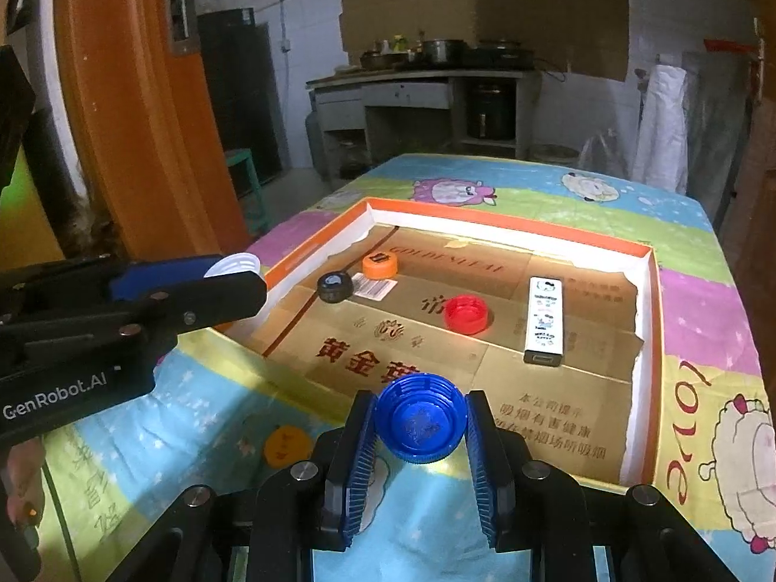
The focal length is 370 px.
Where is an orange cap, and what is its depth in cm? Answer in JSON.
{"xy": [379, 266], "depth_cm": 30.3}
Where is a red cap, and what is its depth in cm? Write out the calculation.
Pixel: (464, 313)
Edges: (443, 313), (487, 315)
Apparent size = √((487 − 443)² + (315 − 313)²) = 44 px
Actual size ≈ 3.1 cm
Depth = focal length × actual size / apparent size = 370 × 3.1 / 44 = 26.1 cm
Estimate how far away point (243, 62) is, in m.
2.030
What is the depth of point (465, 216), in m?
0.347
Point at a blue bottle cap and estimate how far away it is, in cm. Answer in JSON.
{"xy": [422, 409], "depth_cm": 11.3}
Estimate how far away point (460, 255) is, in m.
0.339
